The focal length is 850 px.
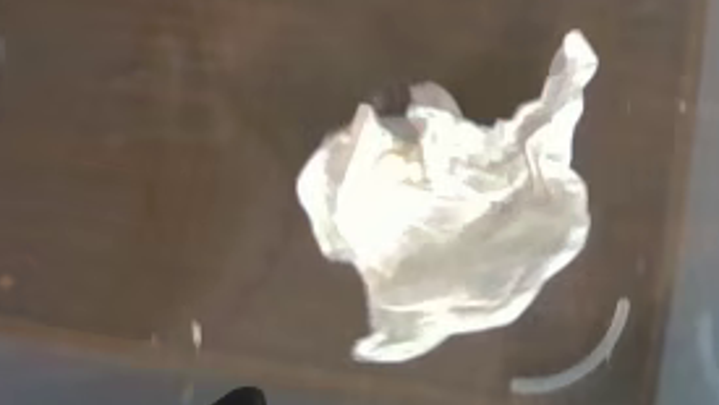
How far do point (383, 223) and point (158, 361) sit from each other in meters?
0.079

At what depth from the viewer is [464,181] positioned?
228 mm

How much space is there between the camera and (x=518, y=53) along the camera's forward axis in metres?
0.234

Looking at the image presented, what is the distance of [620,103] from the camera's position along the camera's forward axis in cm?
22.5

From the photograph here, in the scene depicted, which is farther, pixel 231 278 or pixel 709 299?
pixel 231 278

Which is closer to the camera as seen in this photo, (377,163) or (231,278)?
(377,163)

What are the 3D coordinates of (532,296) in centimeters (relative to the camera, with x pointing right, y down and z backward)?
(4.6, 2.5, -22.6)

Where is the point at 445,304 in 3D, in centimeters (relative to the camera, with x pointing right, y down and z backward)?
(2.4, 2.7, -23.1)

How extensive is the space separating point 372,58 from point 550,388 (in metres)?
0.104

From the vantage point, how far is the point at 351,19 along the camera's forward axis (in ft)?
0.817

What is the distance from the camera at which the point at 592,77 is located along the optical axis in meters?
0.227

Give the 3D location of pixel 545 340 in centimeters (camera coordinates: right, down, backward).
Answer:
(5.0, 3.7, -22.8)

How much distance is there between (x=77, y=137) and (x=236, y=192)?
5.2 centimetres

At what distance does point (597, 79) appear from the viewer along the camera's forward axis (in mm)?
227

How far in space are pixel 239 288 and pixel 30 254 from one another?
0.211 ft

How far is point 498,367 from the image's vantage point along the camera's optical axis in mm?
232

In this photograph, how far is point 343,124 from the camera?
0.248 metres

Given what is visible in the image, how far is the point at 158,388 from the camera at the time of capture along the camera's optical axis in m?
0.261

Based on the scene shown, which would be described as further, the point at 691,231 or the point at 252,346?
the point at 252,346

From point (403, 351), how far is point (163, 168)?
8.9 centimetres

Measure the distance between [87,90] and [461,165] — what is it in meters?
0.117
